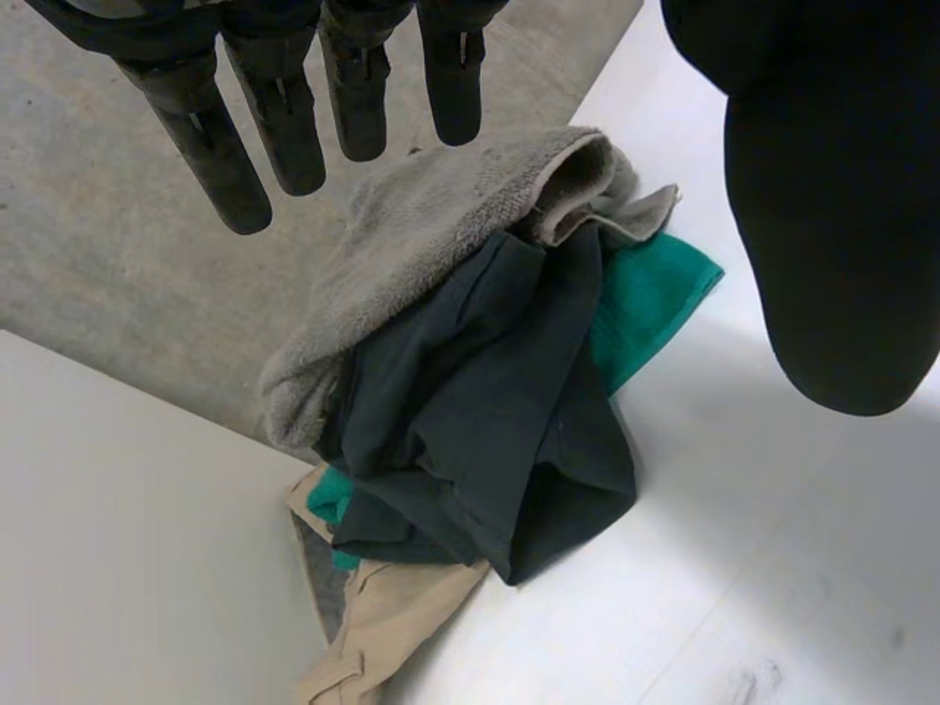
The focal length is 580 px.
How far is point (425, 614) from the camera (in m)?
0.349
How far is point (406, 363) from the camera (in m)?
0.332
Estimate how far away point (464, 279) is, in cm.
30.3
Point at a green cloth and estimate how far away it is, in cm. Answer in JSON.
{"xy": [657, 279], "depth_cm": 33.5}
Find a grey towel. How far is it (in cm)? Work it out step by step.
Location: (429, 209)
Endpoints: (283, 345), (610, 143)
Size in pixels = sqrt((610 - 283)**2 + (345 - 143)**2) = 384 px
Real size ~ 24.1 cm
Depth = focal length * real size / size in pixels = 580 * 24.1 / 384 = 36.4 cm
